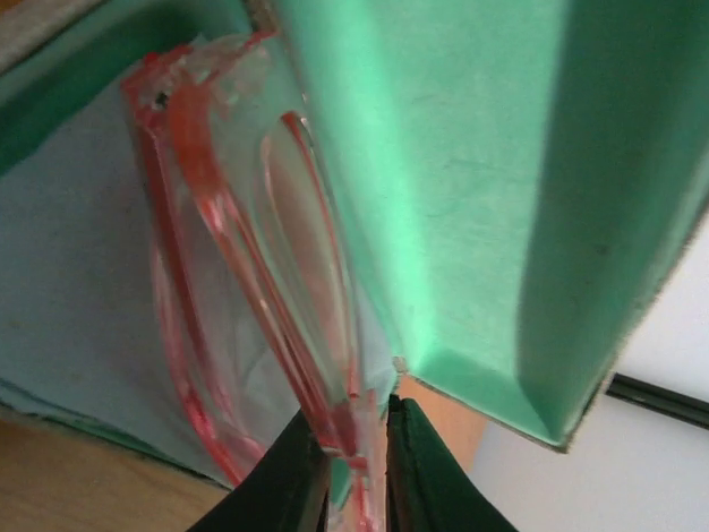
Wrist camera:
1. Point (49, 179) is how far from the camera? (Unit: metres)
I'd say 0.064 metres.
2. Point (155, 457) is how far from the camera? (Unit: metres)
I'd say 0.095 metres.
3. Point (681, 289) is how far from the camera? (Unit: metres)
I'd say 0.508 metres.
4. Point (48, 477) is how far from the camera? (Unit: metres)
I'd say 0.076 metres.
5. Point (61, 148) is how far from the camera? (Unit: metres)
I'd say 0.064 metres.
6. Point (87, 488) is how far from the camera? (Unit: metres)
I'd say 0.084 metres.
